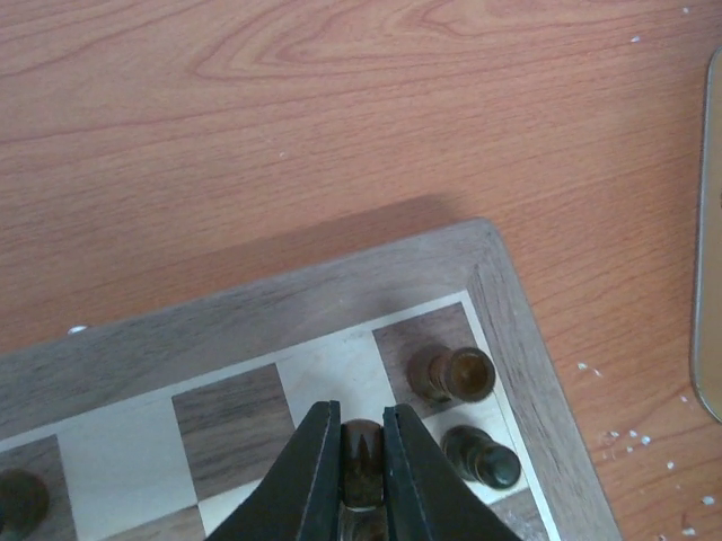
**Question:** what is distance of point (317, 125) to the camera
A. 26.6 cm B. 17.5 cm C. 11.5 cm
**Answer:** B.

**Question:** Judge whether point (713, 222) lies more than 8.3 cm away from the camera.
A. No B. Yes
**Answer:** B.

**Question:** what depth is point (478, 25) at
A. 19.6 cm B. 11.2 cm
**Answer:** A.

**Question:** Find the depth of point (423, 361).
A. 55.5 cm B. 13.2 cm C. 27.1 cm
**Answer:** B.

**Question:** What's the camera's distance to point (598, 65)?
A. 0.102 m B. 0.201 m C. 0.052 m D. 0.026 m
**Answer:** B.

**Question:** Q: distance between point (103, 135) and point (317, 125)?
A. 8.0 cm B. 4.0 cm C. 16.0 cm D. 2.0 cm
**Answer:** A.

